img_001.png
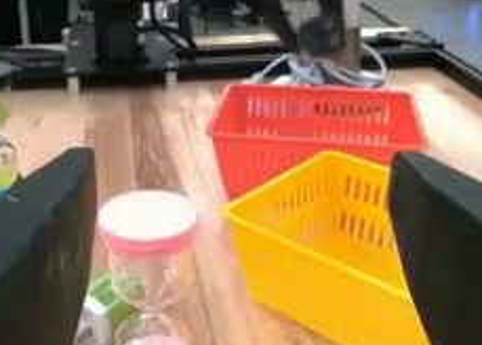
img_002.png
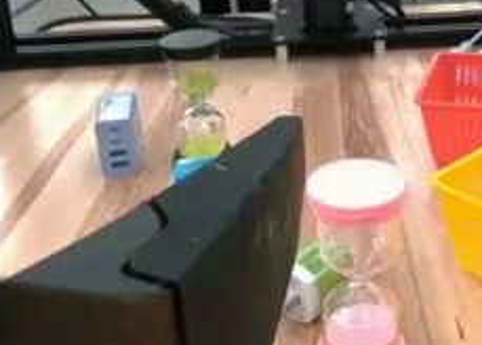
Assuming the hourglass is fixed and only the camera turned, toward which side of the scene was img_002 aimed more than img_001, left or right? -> left
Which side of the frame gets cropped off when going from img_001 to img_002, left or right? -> right
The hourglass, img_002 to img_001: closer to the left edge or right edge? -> left edge
